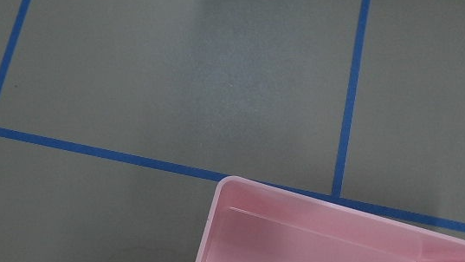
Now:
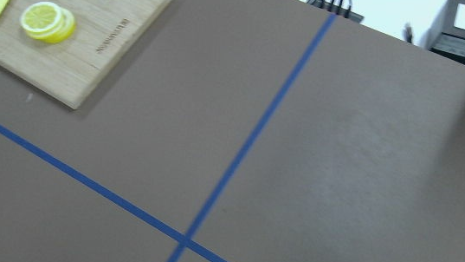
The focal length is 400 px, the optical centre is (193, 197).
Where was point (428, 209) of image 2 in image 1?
[206, 24]
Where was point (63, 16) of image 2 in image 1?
out of view
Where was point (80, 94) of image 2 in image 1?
out of view
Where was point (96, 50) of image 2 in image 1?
out of view
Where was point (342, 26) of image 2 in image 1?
out of view
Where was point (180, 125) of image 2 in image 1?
out of view
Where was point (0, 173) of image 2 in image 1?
out of view
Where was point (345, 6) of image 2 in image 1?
out of view
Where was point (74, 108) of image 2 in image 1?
out of view
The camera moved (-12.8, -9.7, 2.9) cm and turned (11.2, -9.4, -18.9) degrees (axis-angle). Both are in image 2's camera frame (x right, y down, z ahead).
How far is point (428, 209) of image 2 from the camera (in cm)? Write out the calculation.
In image 1: (206, 24)
Lens distortion: small
With the camera's turn undone = (206, 24) rotated by (-11.2, 9.4, 18.9) degrees = (311, 129)
Parallax in x = 311 − 428 = -117 px
Pixels from centre = 311 − 193 = 118 px
Depth = (focal length × move right − pixels from centre × move ahead) ÷ parallax = (400 × (-12.8) − 118 × 2.9) ÷ (-117) = (-5120 − 342.2) ÷ (-117) = -5462.2 ÷ (-117) = 46.7 cm
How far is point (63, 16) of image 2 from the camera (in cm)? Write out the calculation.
In image 1: out of view, so can't triangulate
Depth by eye ≈ 57.4 cm
